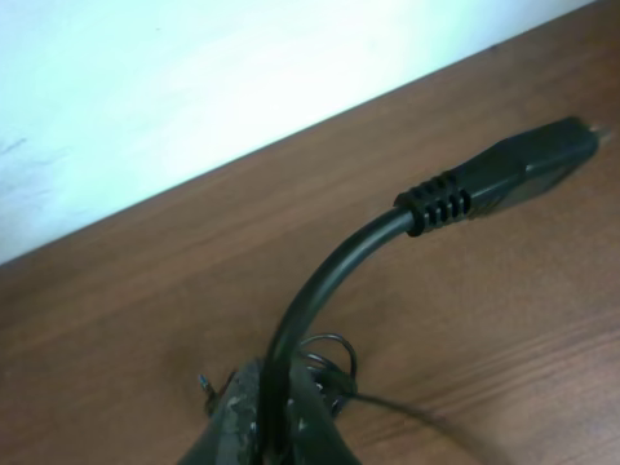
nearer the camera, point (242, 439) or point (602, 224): point (242, 439)
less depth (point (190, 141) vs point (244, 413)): point (244, 413)
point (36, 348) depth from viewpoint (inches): 20.5
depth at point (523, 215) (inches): 20.5
